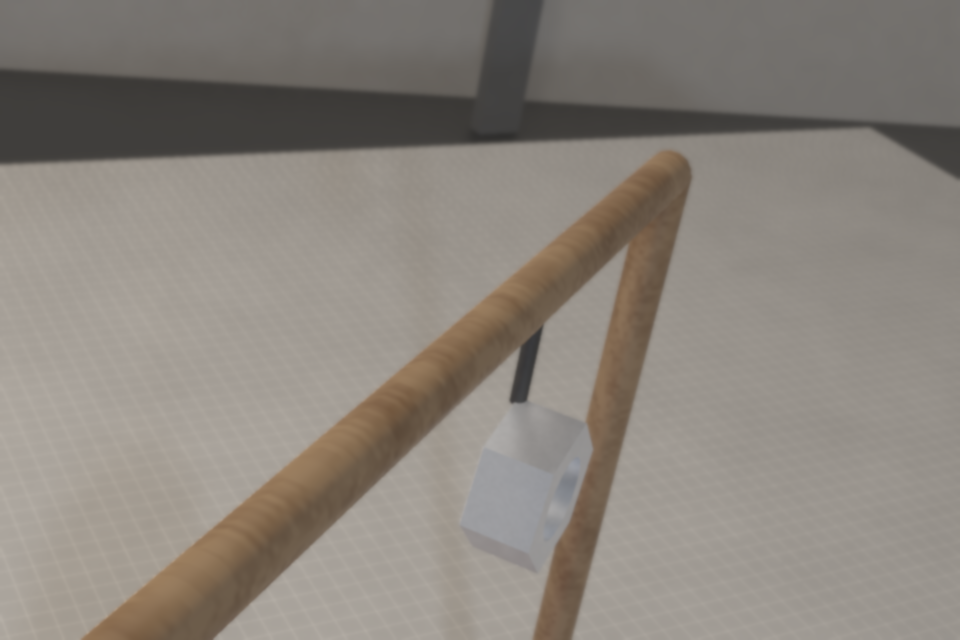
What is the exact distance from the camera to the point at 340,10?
303.7 cm

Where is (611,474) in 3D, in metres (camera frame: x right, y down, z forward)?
(0.031, 0.036, 0.348)

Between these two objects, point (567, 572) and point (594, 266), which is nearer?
point (594, 266)

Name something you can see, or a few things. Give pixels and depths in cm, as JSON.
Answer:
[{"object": "nut", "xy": [526, 484], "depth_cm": 25.5}]

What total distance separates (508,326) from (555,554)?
0.14m

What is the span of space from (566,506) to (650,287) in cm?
6.7

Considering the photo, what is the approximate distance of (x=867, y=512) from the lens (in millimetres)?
632

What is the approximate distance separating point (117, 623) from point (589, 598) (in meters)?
0.40

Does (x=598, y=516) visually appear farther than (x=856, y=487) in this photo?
No

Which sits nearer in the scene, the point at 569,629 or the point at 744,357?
the point at 569,629

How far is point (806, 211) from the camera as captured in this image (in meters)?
0.93

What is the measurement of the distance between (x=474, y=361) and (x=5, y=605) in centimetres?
32.2

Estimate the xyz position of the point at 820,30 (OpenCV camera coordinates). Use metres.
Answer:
(0.777, -0.661, 3.389)

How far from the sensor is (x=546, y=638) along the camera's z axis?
14.56 inches

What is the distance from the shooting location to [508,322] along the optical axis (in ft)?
0.77

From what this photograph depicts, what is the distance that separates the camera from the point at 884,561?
602 mm

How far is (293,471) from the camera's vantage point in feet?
0.62

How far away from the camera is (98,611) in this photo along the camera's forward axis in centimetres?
49.6
